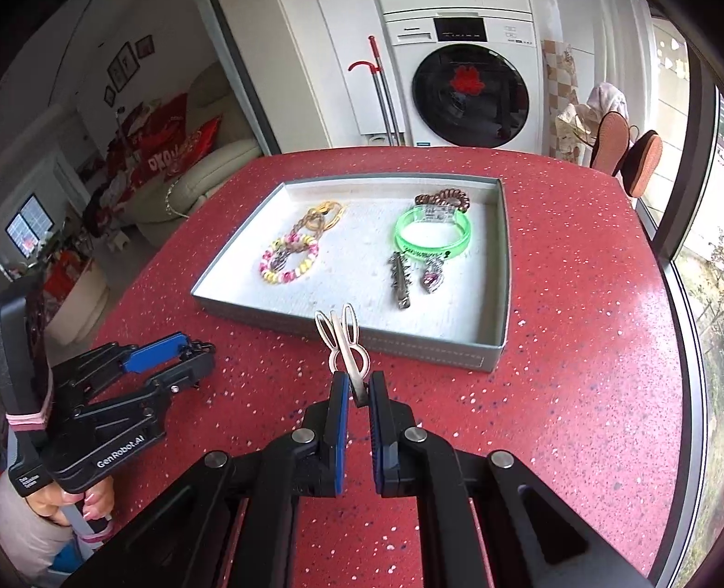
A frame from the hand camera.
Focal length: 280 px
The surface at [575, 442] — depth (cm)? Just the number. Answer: 12.9
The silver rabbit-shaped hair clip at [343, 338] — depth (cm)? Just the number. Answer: 13.8
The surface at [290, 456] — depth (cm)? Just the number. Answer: 6.5
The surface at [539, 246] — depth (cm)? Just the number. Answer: 24.1
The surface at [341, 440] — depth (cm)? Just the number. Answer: 7.6
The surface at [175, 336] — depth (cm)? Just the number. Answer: 19.0
